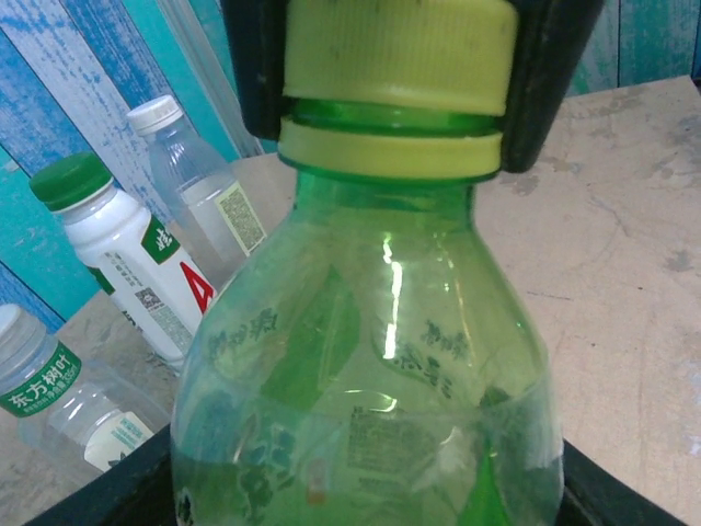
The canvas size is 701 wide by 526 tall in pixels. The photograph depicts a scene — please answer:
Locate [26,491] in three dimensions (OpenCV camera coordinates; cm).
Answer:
(-26.2, 18.3, 34.0)

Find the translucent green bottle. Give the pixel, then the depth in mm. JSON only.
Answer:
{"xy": [372, 362], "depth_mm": 52}

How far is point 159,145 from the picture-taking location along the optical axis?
1.134 ft

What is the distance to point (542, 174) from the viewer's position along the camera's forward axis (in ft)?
1.435

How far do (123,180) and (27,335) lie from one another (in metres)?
0.493

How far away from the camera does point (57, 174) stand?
0.242 metres

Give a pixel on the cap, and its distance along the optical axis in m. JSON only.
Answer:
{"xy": [397, 49], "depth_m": 0.046}

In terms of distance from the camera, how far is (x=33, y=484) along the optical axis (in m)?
0.343

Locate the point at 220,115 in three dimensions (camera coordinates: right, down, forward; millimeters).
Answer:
(-251, -282, 811)

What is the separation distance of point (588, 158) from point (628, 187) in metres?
0.068

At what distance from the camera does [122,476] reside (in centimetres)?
6.4

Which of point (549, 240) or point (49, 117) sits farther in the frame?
point (49, 117)

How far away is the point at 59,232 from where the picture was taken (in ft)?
1.836

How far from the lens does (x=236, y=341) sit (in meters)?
0.061

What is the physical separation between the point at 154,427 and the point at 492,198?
356 millimetres

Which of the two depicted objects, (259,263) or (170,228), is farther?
(170,228)

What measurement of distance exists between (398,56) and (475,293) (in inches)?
1.29

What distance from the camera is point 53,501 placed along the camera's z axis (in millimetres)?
323

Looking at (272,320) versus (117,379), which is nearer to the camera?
(272,320)
